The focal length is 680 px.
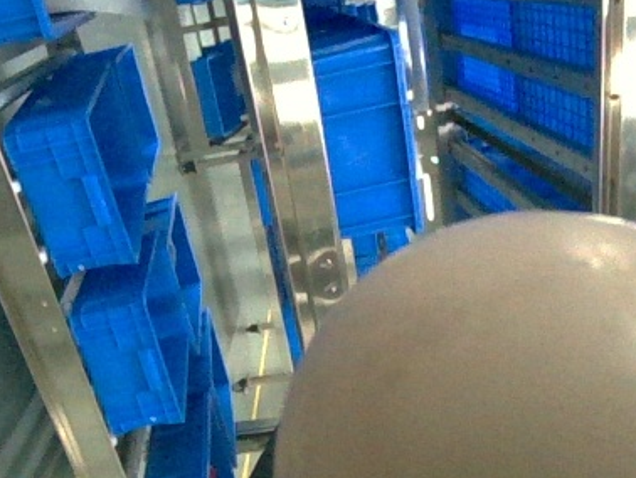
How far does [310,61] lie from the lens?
3.484ft

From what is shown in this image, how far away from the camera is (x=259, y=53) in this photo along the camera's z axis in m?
1.060

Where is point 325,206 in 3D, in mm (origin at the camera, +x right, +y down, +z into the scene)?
(12, -55, 1159)

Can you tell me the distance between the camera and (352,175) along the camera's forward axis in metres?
1.169

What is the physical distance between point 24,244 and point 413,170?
69.6 centimetres

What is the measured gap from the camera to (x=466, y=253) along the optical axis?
7.6 cm

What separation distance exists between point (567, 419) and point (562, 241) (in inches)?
0.81

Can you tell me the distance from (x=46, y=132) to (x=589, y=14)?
97.6 centimetres

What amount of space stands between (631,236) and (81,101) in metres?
1.313

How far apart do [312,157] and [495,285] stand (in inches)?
41.79

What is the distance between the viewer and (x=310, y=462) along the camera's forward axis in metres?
0.071

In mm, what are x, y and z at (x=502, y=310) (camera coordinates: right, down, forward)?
(19, 7, 69)

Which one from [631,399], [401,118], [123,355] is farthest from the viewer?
[123,355]

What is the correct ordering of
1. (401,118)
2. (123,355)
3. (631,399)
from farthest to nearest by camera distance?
(123,355)
(401,118)
(631,399)

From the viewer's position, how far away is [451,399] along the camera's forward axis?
66 mm

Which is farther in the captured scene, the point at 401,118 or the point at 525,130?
the point at 525,130

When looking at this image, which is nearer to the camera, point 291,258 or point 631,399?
point 631,399

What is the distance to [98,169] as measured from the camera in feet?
4.061

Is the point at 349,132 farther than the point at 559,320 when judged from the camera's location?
Yes

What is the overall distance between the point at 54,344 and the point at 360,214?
63.4 cm

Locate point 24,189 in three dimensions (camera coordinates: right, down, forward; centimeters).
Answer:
(-54.2, -9.2, 123.6)

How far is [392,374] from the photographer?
6.9 cm

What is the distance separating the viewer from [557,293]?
2.73 inches
